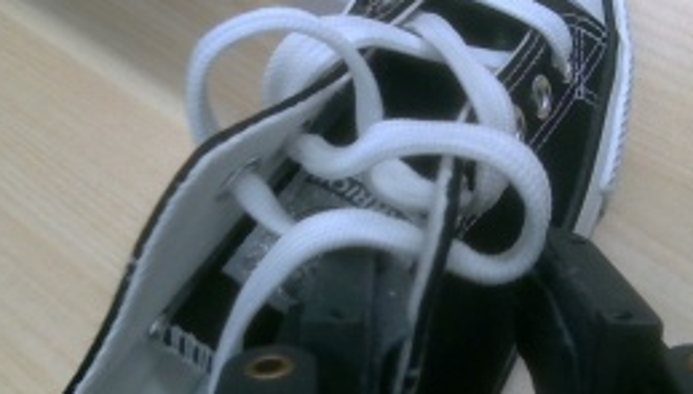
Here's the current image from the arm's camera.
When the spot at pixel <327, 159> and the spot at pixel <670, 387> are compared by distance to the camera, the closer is the spot at pixel <670, 387>.
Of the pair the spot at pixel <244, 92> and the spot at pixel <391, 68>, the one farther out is the spot at pixel <244, 92>.
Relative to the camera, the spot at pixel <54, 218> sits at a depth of 7.7 inches.
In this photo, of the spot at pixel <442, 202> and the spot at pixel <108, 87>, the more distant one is the spot at pixel <108, 87>.
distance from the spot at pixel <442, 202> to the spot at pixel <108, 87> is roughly 6.6 inches
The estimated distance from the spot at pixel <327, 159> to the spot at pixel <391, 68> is 1.1 inches.
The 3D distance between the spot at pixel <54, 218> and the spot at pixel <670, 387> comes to 7.3 inches.
